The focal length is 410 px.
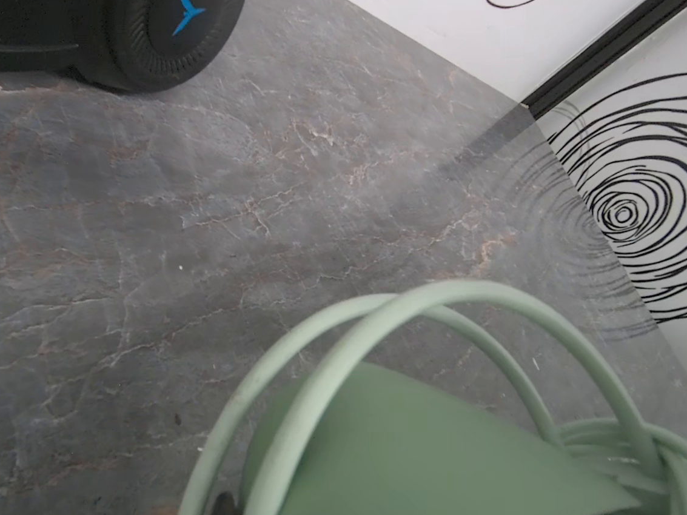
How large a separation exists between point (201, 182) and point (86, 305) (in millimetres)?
88

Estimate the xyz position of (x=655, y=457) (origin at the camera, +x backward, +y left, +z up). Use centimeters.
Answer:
(-15.1, -9.4, -5.9)

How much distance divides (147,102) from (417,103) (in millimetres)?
306

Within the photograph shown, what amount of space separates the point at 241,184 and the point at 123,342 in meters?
0.11

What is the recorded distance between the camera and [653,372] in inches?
19.61

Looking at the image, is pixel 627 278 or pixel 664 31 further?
pixel 664 31

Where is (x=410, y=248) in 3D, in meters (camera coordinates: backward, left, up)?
(-0.303, -0.043, 0.005)

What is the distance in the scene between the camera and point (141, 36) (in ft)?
0.51

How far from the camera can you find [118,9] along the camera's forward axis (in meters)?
0.14

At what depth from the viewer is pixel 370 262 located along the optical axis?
264 millimetres

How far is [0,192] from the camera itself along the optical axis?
0.422 feet

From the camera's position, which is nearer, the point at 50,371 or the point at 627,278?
the point at 50,371

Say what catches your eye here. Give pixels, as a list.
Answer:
- mint headband (396, 475)

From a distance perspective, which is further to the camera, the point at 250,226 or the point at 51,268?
the point at 250,226

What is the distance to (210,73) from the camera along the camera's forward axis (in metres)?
0.25

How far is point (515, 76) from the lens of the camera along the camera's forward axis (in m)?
0.72

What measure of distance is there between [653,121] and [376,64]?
462 mm

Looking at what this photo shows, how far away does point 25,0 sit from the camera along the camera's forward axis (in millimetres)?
122
